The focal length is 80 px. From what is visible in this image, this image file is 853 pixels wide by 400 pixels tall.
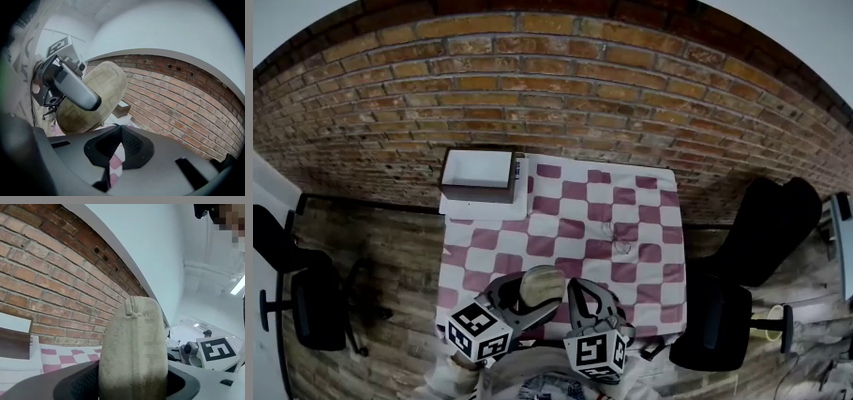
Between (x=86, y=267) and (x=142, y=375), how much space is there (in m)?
0.530

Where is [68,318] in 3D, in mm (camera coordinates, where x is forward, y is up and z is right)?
(431, -85, -317)

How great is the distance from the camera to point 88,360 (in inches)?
15.60

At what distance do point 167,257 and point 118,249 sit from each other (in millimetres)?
690

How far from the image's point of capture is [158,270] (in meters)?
0.770

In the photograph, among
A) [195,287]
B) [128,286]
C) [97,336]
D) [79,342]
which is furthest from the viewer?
[195,287]

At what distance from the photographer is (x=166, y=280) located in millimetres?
1000

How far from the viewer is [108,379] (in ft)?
0.192

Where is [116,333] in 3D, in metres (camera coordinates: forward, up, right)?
(0.083, -0.033, -0.007)

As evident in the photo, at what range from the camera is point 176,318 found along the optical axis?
101.03 inches

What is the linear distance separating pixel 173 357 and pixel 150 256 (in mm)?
702

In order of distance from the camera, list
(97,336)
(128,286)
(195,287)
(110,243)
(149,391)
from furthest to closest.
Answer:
(195,287)
(128,286)
(97,336)
(110,243)
(149,391)

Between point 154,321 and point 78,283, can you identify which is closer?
point 154,321

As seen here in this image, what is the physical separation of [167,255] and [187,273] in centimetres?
177.8

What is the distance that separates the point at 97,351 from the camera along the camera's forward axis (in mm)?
553

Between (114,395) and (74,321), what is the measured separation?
1.651 feet

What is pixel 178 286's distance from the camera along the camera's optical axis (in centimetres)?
167.9

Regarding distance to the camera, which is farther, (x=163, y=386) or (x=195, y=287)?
(x=195, y=287)

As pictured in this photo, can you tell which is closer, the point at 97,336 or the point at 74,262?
the point at 74,262

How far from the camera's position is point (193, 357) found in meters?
0.093

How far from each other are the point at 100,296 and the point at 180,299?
2714 millimetres

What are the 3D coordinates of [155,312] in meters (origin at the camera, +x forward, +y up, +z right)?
(0.090, -0.011, 0.037)

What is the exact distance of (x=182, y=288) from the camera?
2.128 meters
